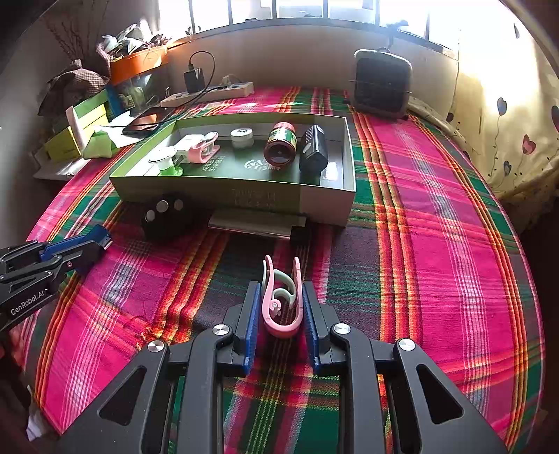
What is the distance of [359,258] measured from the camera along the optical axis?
144 mm

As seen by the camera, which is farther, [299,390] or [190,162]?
[190,162]

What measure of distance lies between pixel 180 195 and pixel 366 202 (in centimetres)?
16.3

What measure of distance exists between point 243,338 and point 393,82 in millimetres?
431

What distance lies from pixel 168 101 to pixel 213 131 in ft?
1.136

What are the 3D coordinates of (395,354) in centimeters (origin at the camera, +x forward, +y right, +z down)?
(6.0, 4.2, 4.3)

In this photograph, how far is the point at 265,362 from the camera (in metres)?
0.104

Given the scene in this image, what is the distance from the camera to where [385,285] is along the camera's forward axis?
0.423 feet

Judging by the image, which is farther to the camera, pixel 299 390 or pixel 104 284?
pixel 104 284

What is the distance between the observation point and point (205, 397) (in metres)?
0.044

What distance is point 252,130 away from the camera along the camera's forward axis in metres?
0.239

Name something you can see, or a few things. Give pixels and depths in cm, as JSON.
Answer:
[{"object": "power strip", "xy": [209, 94], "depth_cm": 43.1}, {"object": "black box", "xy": [313, 148], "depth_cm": 18.5}, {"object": "small grey round tin", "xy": [241, 136], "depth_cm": 23.1}, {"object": "green tray", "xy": [324, 204], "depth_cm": 14.9}, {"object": "pink clip", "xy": [282, 300], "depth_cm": 11.5}, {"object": "red jar", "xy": [281, 143], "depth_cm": 19.2}]

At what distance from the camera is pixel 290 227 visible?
0.501 feet

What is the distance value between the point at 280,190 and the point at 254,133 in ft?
0.511

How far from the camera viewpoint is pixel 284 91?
450 millimetres

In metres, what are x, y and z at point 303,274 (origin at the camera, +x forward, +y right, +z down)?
(0.139, 0.016, 0.026)

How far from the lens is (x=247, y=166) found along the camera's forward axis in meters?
0.219
